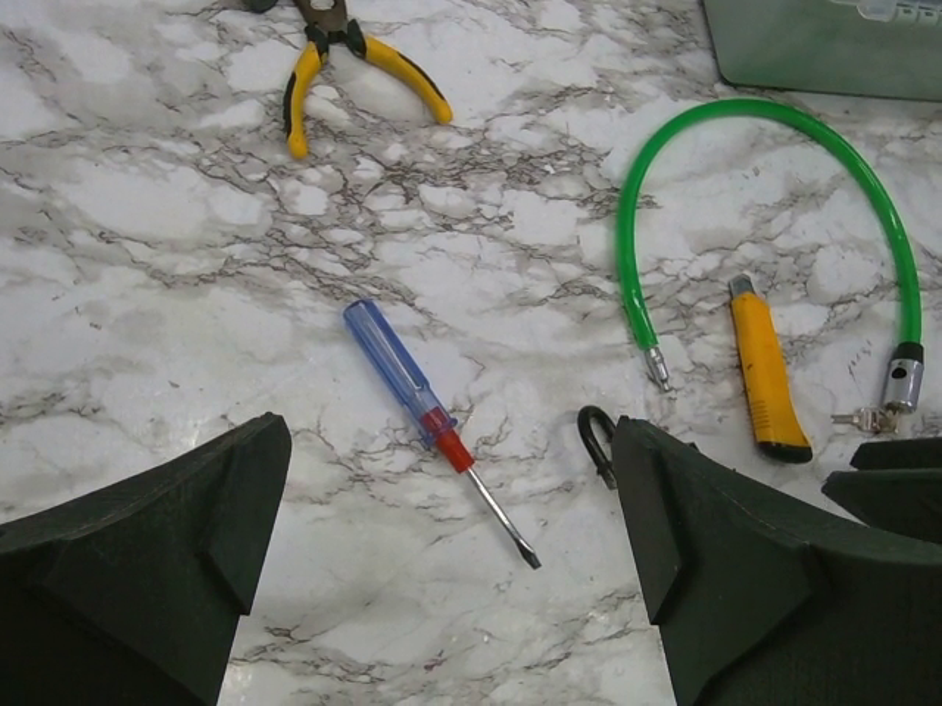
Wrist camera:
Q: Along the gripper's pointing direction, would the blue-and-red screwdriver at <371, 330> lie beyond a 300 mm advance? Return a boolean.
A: False
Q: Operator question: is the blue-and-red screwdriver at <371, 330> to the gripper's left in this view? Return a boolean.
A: True
